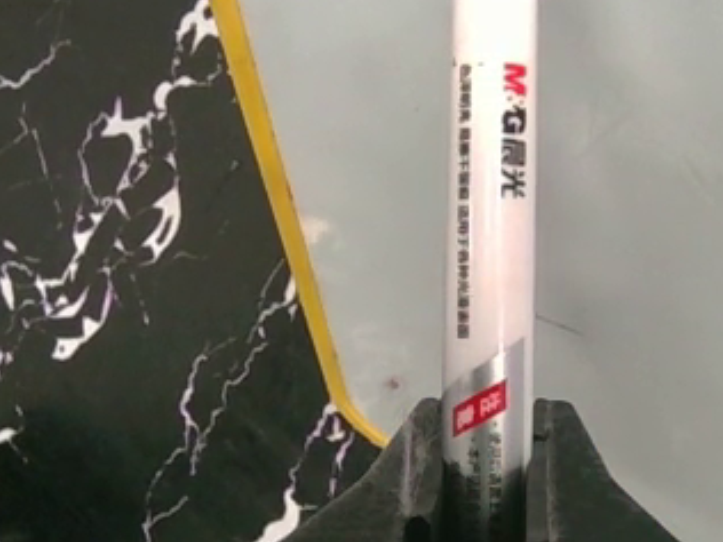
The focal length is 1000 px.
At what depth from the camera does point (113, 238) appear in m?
0.381

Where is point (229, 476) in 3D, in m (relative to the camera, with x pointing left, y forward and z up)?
(0.044, 0.359, -0.072)

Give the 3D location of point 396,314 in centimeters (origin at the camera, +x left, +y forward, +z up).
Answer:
(-0.9, 24.0, -1.0)

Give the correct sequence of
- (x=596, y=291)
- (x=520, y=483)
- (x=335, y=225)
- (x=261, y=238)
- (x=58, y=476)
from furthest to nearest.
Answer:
(x=58, y=476), (x=261, y=238), (x=335, y=225), (x=596, y=291), (x=520, y=483)

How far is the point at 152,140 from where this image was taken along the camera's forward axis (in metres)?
0.377

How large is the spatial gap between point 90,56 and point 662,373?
0.266 m

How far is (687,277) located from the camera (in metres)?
0.176

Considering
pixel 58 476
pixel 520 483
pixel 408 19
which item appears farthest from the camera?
pixel 58 476

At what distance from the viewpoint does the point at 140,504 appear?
372 millimetres

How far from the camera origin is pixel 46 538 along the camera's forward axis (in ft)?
1.270

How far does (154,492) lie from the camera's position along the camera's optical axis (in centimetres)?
37.0

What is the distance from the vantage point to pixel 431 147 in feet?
0.607

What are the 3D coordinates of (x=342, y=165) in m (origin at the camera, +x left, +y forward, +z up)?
(0.003, 0.205, 0.021)

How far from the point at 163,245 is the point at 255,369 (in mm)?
57

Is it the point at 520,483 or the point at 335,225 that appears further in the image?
the point at 335,225

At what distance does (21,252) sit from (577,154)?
281 mm

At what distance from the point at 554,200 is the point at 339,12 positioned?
49 mm

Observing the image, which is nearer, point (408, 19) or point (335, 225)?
point (408, 19)

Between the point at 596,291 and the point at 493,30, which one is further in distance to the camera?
the point at 596,291

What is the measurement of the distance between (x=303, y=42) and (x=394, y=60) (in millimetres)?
18

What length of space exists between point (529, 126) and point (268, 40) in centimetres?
8.7

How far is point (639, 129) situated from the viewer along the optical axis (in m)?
0.155

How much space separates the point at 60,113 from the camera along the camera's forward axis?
0.393 m
